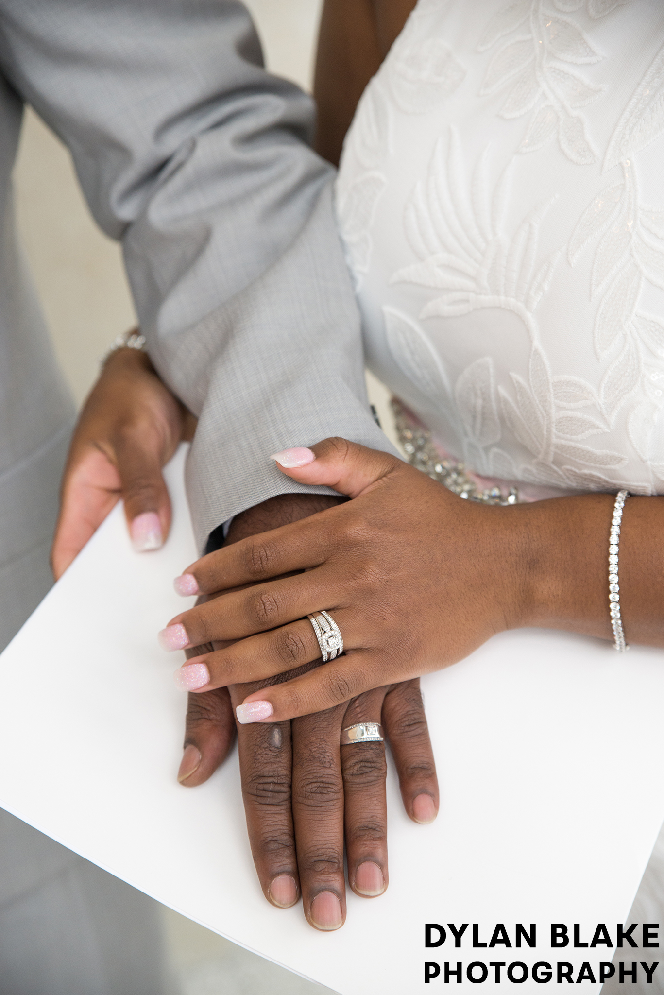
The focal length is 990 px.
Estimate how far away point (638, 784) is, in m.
0.363
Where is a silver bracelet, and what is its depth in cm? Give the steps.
Position in the image: (614, 572)
Edges: (618, 652), (620, 490)
Apparent size = √((620 - 618)² + (652 - 490)²) = 162 px
Real size ≈ 6.2 cm
Distance from the camera = focal length · real size / apparent size = 990 · 6.2 / 162 = 37.9 cm
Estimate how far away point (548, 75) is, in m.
0.377
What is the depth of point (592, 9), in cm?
37.2
